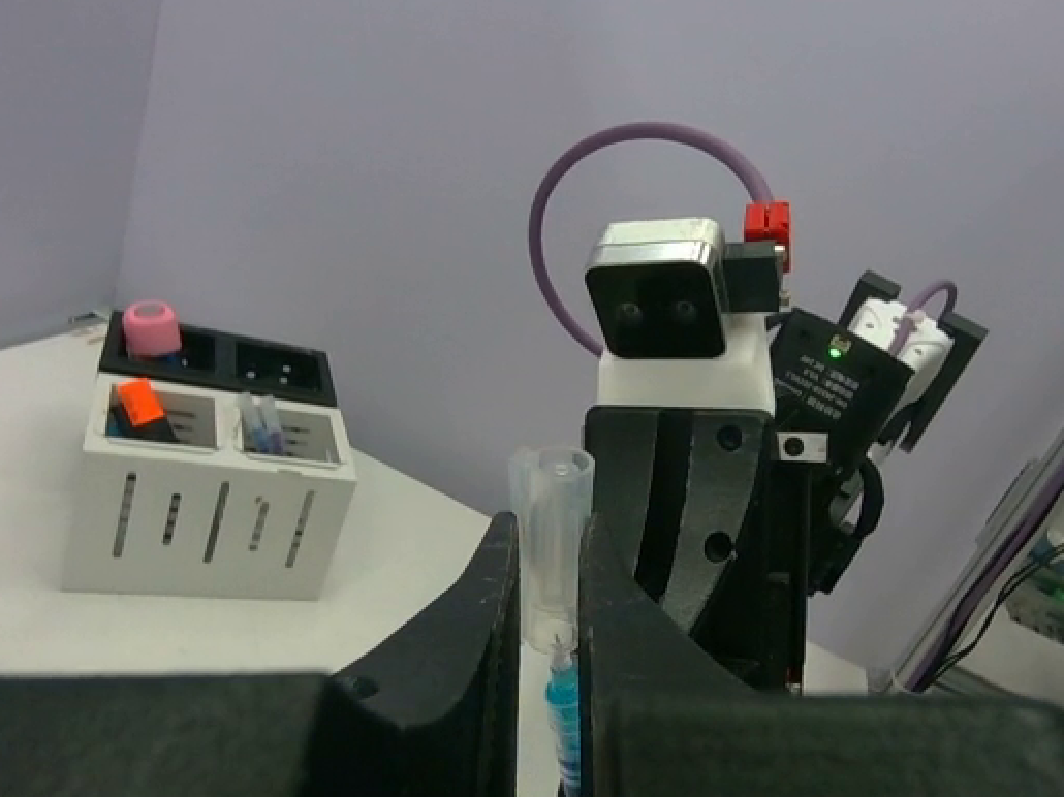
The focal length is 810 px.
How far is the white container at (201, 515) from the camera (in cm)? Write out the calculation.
Real size ~ 16.3 cm
Edge pixels: (199, 595), (228, 393)
Apparent size = sqrt((228 - 199)**2 + (595 - 393)**2) = 204 px
Distance from the camera = focal length * real size / apparent size = 810 * 16.3 / 204 = 64.7 cm
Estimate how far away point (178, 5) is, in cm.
85.7
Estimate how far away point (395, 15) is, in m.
0.802
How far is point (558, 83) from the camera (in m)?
0.784
